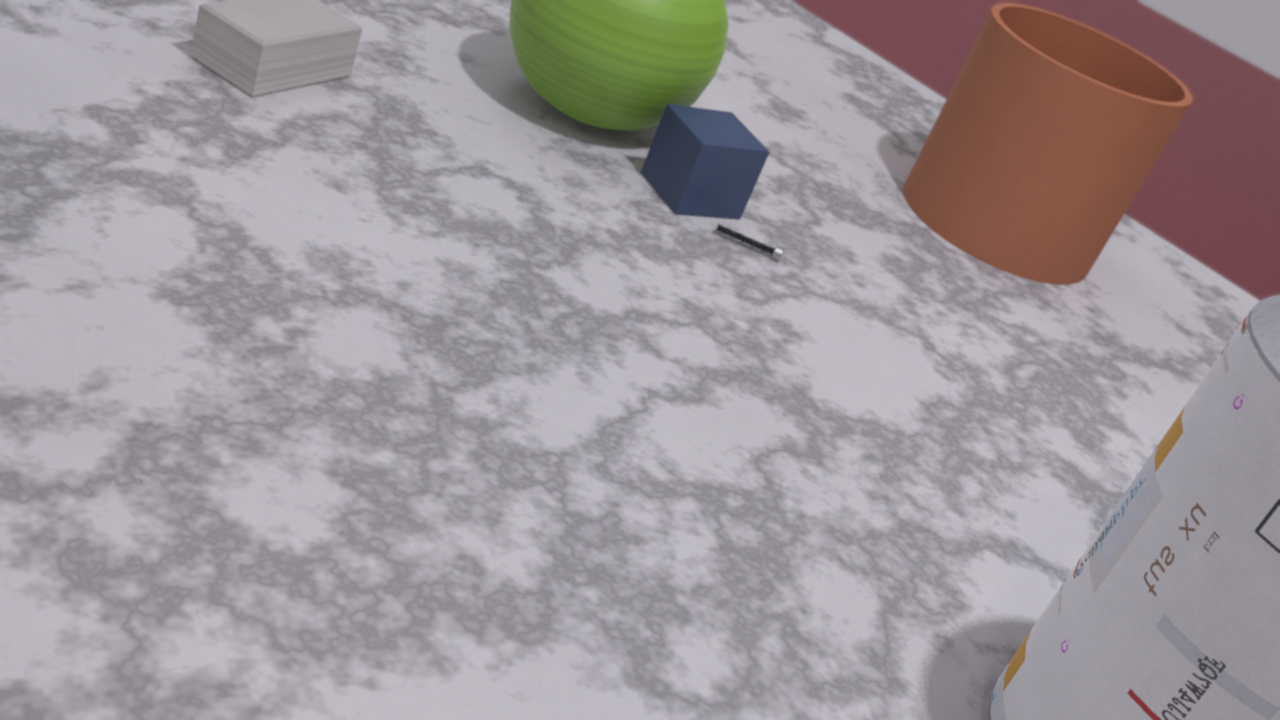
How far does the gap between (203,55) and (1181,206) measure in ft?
9.489

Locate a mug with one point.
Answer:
(1043, 144)

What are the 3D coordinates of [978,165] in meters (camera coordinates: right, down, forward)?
(0.124, -0.071, 0.506)

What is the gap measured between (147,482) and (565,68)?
0.232 m

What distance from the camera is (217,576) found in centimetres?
26.0

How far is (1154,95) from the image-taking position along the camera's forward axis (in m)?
0.530

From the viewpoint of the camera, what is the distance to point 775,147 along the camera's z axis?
0.538 meters

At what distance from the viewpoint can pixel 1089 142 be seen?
0.487 m

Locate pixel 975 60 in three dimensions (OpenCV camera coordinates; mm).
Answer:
(123, -110, 510)

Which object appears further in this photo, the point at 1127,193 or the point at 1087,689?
the point at 1127,193

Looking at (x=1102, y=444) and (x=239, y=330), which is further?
(x=1102, y=444)

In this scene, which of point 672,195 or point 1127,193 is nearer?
point 672,195

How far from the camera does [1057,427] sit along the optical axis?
0.427m

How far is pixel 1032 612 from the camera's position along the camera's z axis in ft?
1.121

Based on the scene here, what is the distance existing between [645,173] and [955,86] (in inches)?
5.27

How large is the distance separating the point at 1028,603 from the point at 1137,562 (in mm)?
89

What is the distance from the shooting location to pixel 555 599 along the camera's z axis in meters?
0.287

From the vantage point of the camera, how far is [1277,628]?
23.5cm
